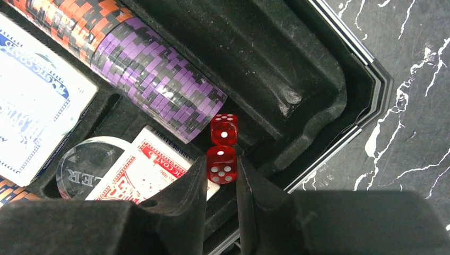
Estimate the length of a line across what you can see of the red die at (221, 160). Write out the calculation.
True size ≈ 2.4 cm
Opposite edges: (221, 145), (221, 184)
Size in pixels = 184 - 145 = 39 px
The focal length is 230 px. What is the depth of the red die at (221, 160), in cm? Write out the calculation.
Depth = focal length * true size / size in pixels = 230 * 2.4 / 39 = 14.2 cm
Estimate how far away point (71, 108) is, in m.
0.139
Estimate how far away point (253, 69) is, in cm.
15.2
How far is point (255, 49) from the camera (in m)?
0.147
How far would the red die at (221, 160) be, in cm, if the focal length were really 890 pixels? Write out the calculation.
Depth = focal length * true size / size in pixels = 890 * 2.4 / 39 = 54.8 cm
